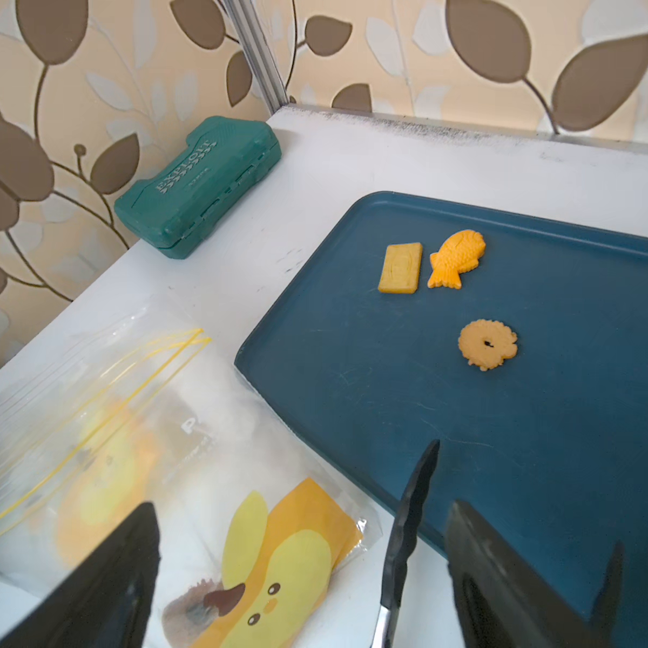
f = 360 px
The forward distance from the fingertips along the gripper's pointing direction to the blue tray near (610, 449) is 11 cm.
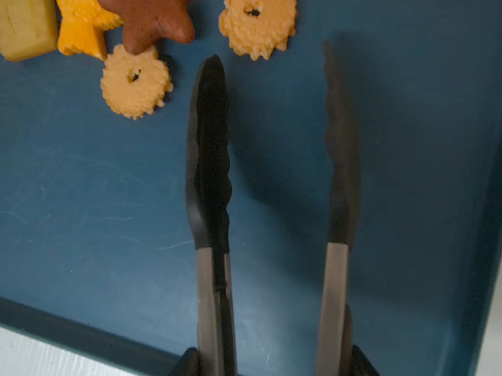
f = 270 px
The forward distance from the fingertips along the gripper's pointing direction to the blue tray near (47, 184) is 9 cm.
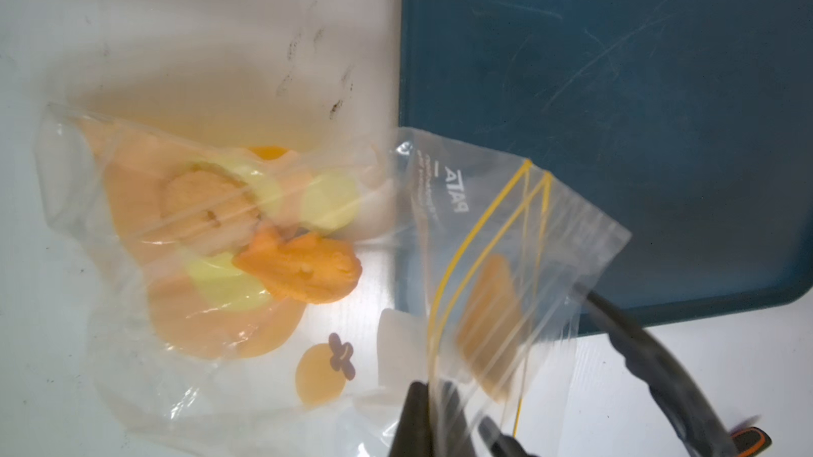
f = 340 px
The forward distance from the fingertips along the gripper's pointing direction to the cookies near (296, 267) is 7 cm.
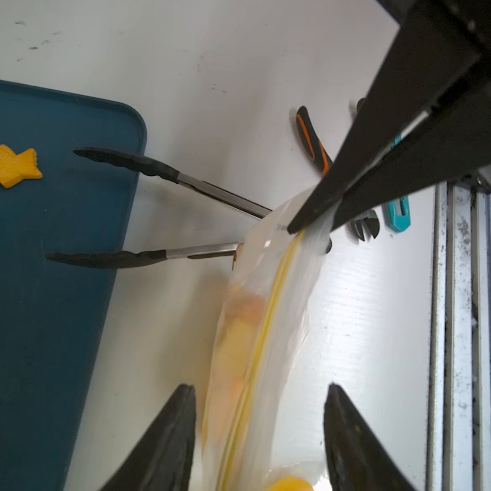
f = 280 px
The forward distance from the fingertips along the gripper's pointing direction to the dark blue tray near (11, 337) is 11 cm.
